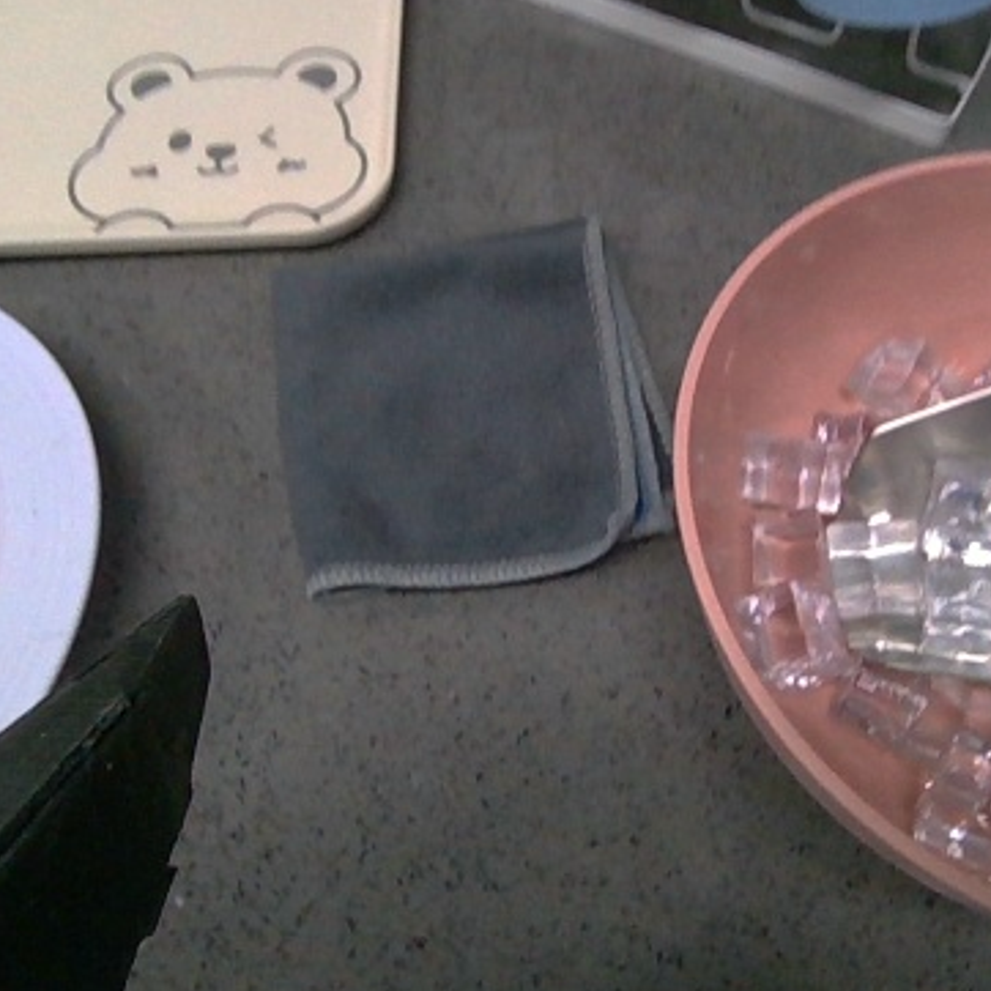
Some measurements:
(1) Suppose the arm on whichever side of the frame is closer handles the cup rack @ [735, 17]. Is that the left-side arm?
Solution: no
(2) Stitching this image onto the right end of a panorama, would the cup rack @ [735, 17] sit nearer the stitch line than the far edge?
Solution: no
